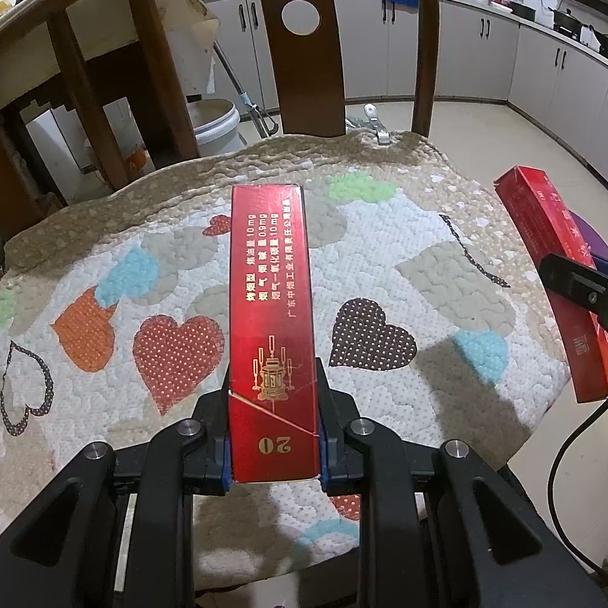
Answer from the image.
gripper opening for the red wrapper at (273, 382) = 0.9 in
the red wrapper at (273, 382) distance from lens = 3.1 in
